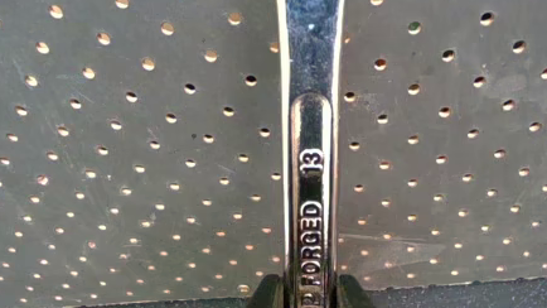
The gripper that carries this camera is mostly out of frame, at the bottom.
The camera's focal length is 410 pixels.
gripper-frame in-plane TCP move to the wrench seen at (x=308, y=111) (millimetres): right: 1, up: 47
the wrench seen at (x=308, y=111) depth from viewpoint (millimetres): 77
